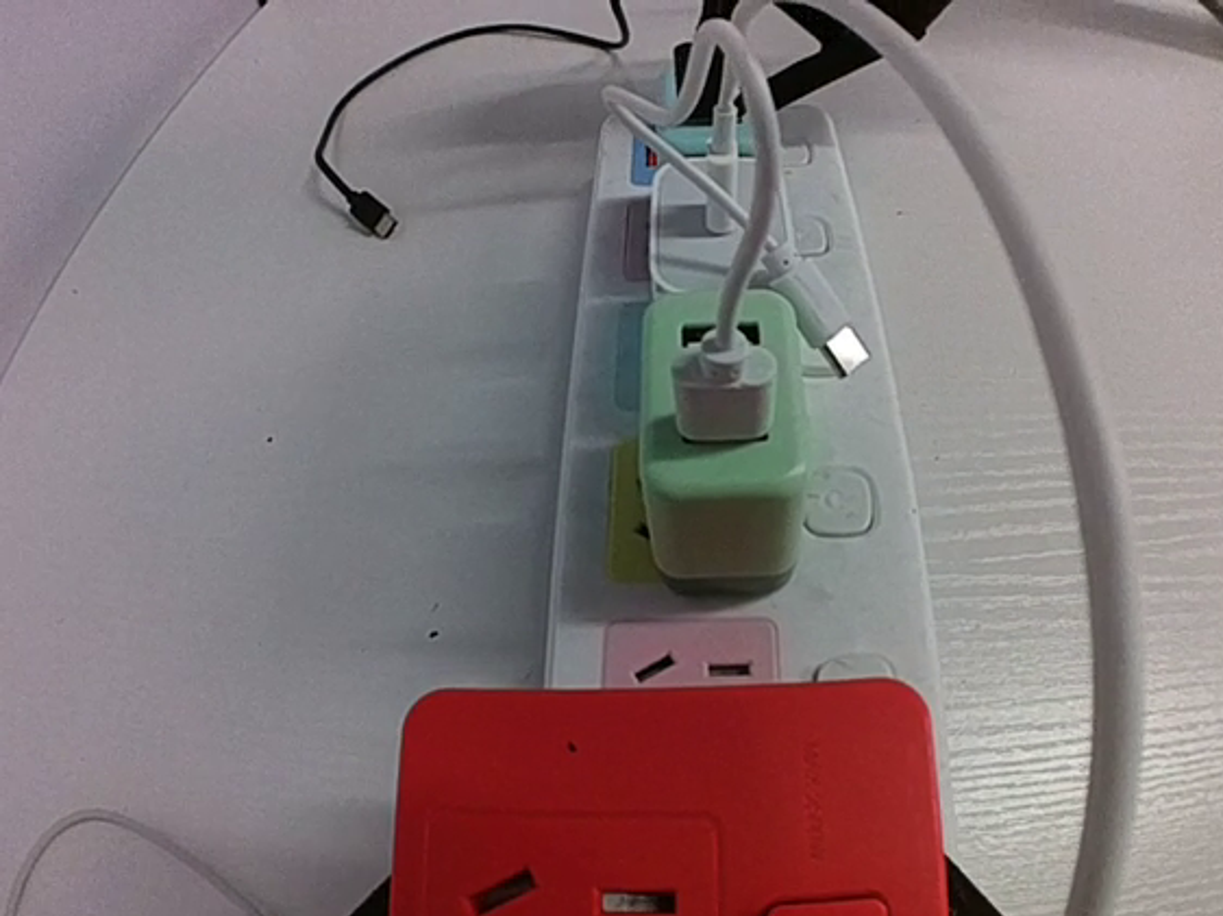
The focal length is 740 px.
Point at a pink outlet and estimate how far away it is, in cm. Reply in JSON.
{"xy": [690, 653], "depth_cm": 13.9}
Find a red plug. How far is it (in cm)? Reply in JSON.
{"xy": [669, 860], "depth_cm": 7.2}
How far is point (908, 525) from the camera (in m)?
0.149
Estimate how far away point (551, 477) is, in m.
0.196
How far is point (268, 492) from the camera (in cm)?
19.9
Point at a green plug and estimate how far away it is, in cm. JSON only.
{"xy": [727, 453], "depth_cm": 11.8}
